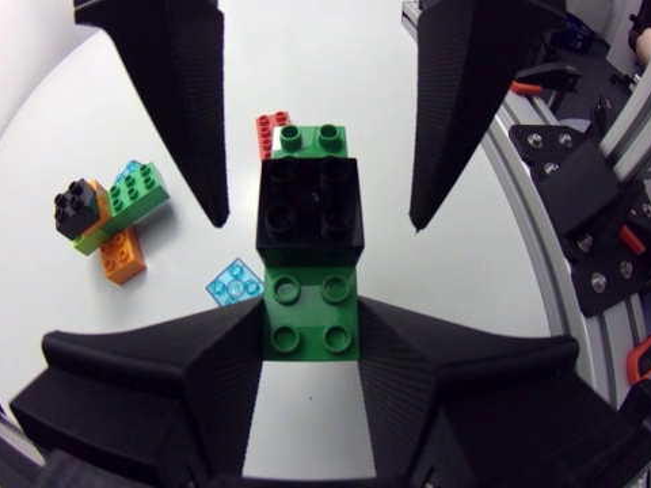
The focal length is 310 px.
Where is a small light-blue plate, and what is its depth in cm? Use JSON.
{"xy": [235, 283], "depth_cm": 19.0}
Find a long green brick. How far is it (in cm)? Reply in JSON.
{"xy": [312, 323], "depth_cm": 10.1}
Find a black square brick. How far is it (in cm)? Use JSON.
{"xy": [311, 209], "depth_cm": 9.8}
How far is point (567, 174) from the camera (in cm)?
14.3
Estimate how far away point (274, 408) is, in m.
0.166
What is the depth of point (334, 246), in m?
0.093
